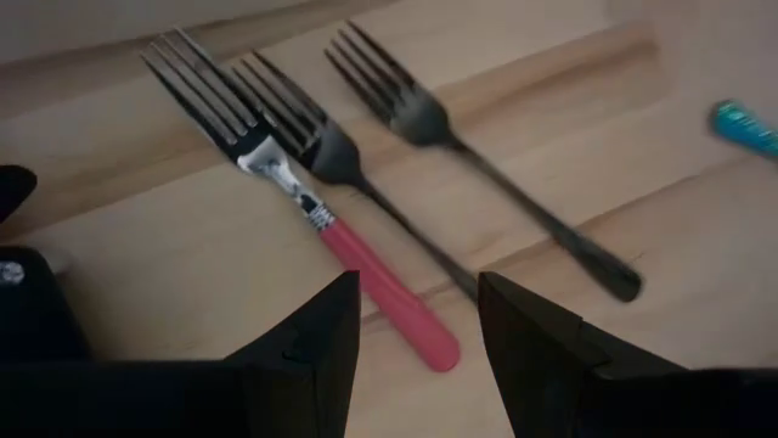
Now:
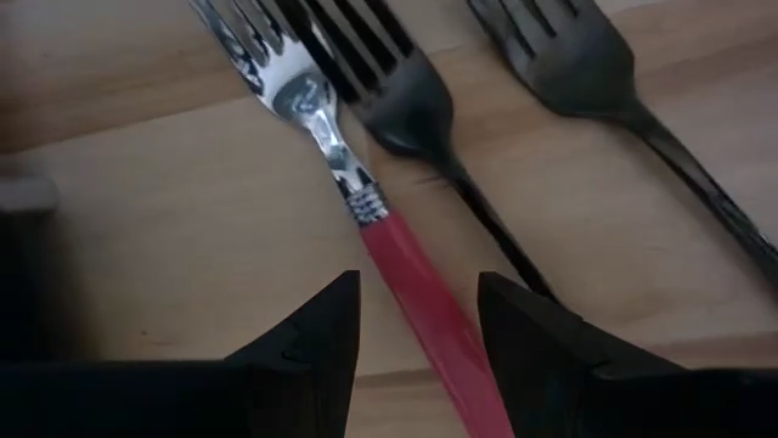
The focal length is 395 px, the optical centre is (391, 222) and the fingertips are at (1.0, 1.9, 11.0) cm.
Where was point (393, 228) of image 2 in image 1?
[339, 227]
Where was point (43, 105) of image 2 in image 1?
[55, 193]
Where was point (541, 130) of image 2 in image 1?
[408, 157]
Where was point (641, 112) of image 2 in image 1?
[457, 140]
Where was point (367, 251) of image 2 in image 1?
[323, 246]
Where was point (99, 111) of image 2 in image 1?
[103, 190]
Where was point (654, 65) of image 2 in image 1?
[458, 113]
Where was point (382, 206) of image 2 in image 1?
[330, 215]
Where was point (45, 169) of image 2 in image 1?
[56, 241]
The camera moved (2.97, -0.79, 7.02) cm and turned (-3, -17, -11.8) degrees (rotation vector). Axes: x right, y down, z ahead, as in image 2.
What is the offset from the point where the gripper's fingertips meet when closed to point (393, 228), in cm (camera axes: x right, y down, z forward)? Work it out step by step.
Same point in image 1: (339, 227)
Lens distortion: small
With the camera's turn undone = (339, 227) rotated by (3, 17, 11.8) degrees = (459, 208)
Shift in x = 459 - 393 = 66 px
Pixels from centre = 459 - 391 = 68 px
Depth = (focal length × move right - pixels from centre × move ahead) / shift = (395 × 2.97 - 68 × 7.02) / 66 = (1173.15 - 477.36) / 66 = 695.79 / 66 = 10.5 cm
Right of the camera = (x - centre x) × depth / focal length = (393 - 391) × 10.5 / 395 = 0.1 cm
Down from the camera = (y - centre y) × depth / focal length = (228 - 222) × 10.5 / 395 = 0.2 cm
From the fingertips = (right, down, depth) - fingertips = (0.1, 0.2, 10.5) - (1.0, 1.9, 11.0) = (-0.9, -1.7, -0.5) cm
Would the fingertips close on that exact spot? no
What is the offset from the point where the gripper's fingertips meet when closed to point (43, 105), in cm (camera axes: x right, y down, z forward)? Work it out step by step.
Same point in image 1: (55, 193)
Lens distortion: small
With the camera's turn undone = (55, 193) rotated by (3, 17, 11.8) degrees = (230, 132)
Shift in x = 230 - 43 = 187 px
Pixels from centre = 230 - 391 = -161 px
Depth = (focal length × move right - pixels from centre × move ahead) / shift = (395 × 2.97 - (-161) × 7.02) / 187 = (1173.15 - (-1130.22)) / 187 = 2303.37 / 187 = 12.3 cm
Right of the camera ≈ -11.0 cm
Down from the camera ≈ -3.7 cm
From the fingertips = (right, down, depth) - fingertips = (-11.0, -3.7, 12.3) - (1.0, 1.9, 11.0) = (-12.0, -5.6, 1.3) cm
Would the fingertips close on that exact spot? no
